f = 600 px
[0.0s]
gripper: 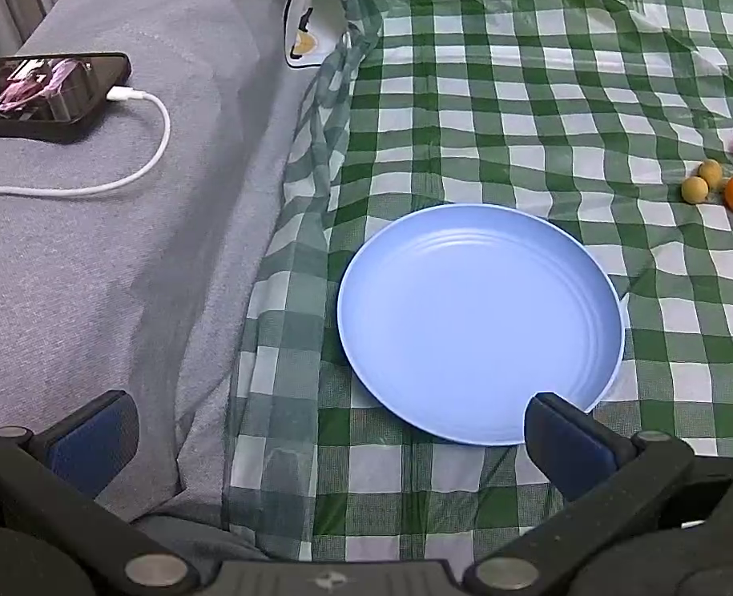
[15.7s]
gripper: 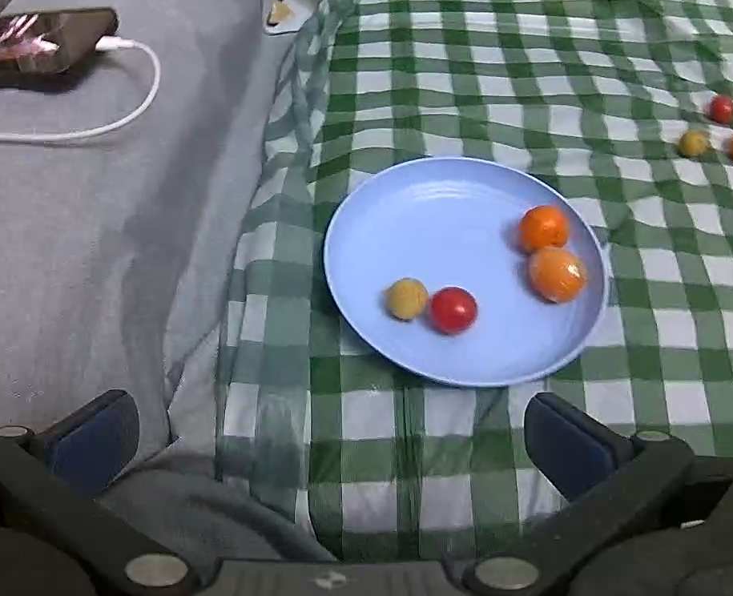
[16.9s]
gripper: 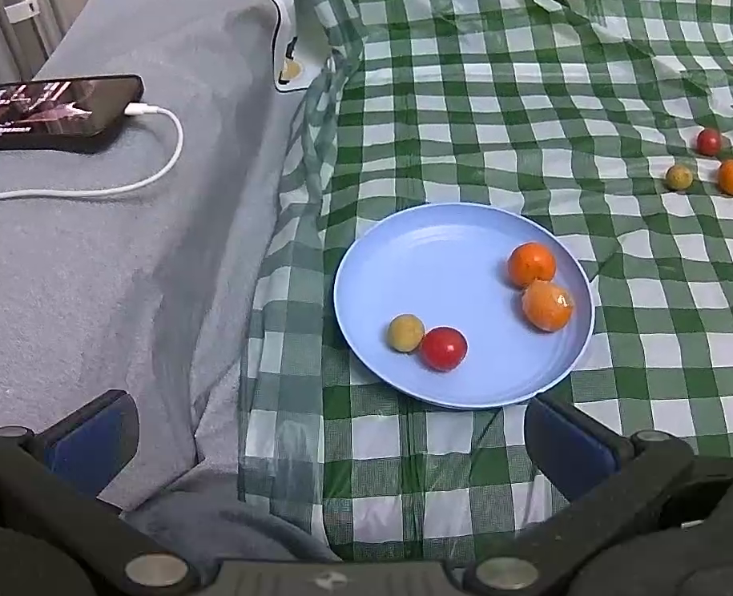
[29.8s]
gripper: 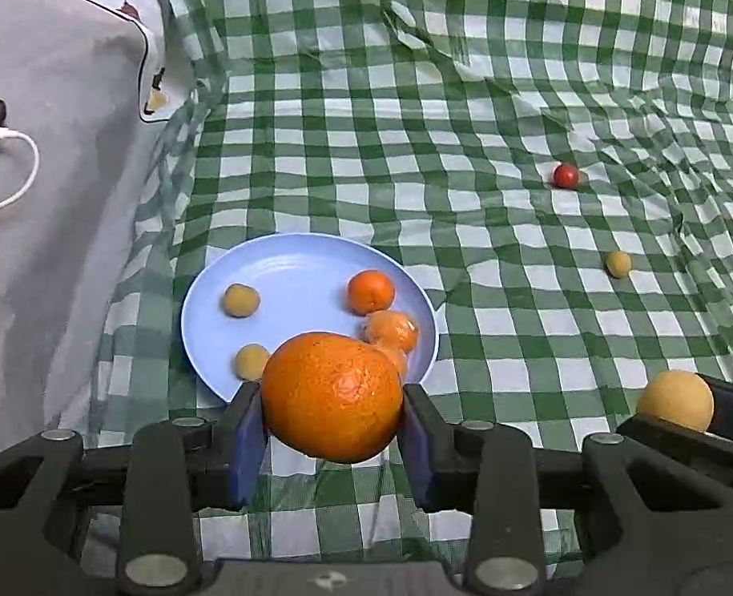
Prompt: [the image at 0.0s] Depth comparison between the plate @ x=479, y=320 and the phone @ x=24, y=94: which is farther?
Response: The plate.

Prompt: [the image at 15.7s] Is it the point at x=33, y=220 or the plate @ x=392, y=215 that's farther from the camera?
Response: The plate @ x=392, y=215.

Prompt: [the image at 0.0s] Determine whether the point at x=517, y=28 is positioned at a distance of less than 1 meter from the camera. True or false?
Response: True.

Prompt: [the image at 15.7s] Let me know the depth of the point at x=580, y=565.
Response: 0.064 meters.

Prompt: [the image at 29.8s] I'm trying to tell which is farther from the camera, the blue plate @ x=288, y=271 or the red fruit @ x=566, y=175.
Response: The red fruit.

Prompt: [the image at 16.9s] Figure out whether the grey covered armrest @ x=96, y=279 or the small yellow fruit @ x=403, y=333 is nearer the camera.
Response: The grey covered armrest.

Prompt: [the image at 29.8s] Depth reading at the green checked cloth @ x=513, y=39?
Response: 0.760 meters.

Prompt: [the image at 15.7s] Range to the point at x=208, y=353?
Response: 0.353 meters.

